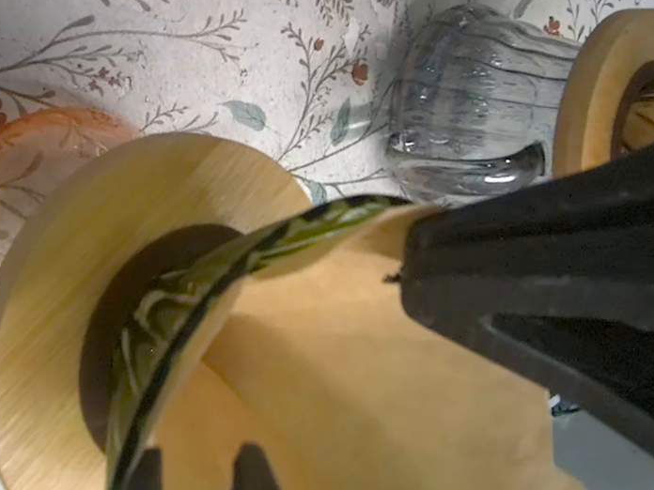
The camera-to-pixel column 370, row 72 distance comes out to 32.9 cm.
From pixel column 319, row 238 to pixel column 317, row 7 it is 21.0 cm.
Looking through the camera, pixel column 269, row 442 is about 15.2 cm away.
